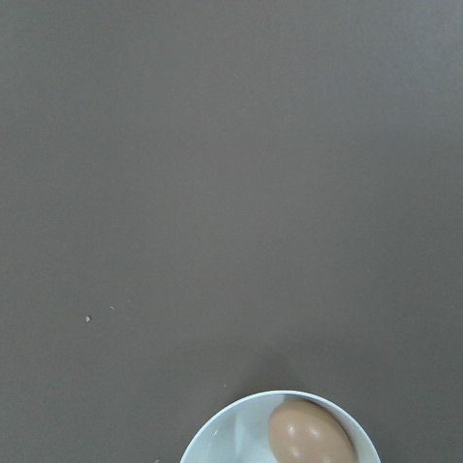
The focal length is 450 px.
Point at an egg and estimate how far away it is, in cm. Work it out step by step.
Pixel: (306, 434)
Edges: (268, 431), (344, 431)
Apparent span = 344 - 268 = 76 px
True span ≈ 4.5 cm
Distance = focal length · true span / apparent span = 450 · 4.5 / 76 = 26.6 cm
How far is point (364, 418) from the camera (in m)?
0.30
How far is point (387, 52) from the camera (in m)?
0.33
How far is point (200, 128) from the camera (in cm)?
31.1
